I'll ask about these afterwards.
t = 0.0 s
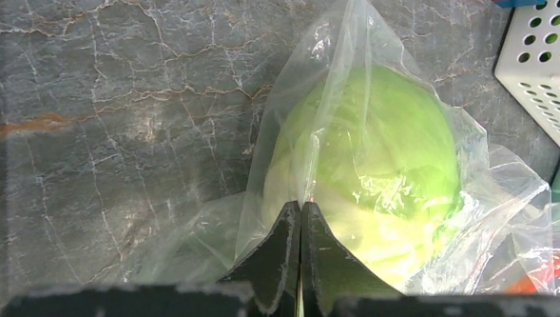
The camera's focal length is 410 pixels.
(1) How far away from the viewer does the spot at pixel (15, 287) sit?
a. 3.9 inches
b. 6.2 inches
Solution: b.
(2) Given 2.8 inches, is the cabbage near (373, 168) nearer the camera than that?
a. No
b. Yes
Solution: a.
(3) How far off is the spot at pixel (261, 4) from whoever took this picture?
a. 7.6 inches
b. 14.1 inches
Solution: a.
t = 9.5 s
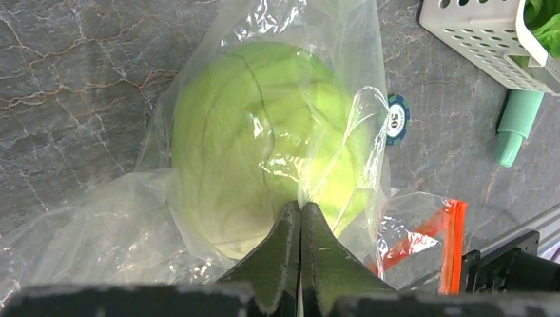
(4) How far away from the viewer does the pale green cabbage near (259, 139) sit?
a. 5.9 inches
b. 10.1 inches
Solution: a.
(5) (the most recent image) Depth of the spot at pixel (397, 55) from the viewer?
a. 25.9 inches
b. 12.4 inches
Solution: b.
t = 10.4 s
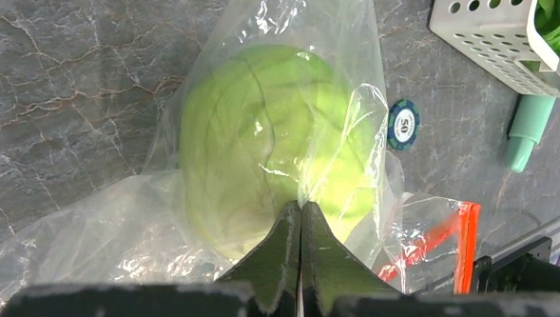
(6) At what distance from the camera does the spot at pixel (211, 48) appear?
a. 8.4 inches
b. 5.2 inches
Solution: a.
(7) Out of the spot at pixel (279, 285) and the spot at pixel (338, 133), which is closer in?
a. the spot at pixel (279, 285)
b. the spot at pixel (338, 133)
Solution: a.
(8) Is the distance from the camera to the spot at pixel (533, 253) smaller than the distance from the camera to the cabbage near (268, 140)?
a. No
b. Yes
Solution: a.
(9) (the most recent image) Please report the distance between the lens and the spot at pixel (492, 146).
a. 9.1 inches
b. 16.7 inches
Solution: b.
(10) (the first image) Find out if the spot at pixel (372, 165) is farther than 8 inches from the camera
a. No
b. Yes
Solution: a.
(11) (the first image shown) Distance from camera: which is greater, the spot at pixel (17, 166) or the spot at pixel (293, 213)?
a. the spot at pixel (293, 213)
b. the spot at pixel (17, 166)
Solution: b.
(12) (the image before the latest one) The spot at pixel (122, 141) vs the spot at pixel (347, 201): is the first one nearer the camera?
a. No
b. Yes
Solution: a.
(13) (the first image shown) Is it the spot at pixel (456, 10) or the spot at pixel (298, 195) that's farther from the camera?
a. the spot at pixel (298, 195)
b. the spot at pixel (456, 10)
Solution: b.
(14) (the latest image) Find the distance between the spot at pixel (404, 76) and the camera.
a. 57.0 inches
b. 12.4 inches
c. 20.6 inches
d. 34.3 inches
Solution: b.
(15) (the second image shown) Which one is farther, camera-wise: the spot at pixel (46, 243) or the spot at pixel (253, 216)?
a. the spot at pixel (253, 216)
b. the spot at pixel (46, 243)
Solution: b.
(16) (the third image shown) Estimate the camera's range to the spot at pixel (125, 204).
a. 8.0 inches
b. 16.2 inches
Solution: a.
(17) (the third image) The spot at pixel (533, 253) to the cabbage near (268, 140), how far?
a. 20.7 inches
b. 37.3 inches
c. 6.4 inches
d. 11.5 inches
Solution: a.
